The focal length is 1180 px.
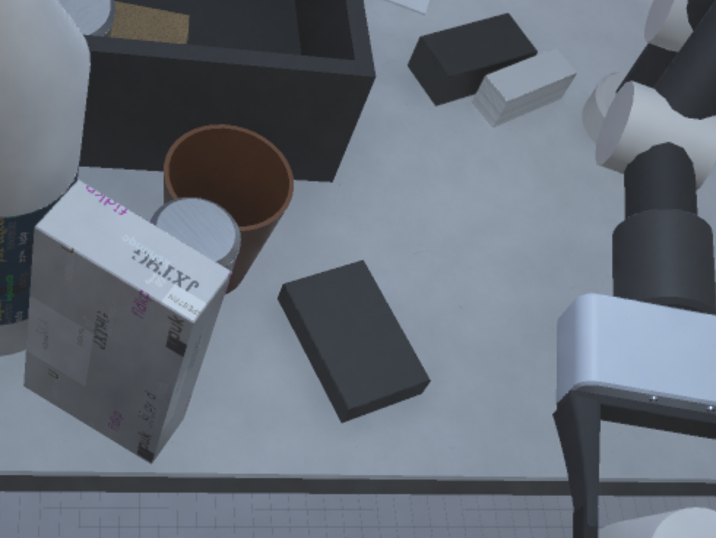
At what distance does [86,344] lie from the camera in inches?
26.00

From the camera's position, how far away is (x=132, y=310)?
0.610m

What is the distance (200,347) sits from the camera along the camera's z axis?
2.153 ft

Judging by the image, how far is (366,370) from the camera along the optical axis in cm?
78.8

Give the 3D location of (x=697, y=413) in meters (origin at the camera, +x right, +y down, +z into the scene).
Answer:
(0.192, 0.081, 0.666)

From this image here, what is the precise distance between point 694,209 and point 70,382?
39.2cm

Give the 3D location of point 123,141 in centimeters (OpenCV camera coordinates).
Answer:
(-16.2, -8.9, 82.3)

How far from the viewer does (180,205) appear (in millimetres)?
682

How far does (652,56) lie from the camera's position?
3.021ft

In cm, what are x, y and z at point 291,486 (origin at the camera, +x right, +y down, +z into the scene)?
(-4.3, 14.1, 76.8)

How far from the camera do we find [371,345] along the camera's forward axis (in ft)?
2.622

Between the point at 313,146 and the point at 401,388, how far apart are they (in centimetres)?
19.0

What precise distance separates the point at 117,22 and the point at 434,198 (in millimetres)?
269

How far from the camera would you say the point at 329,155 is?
34.03 inches

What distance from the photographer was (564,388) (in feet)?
2.198
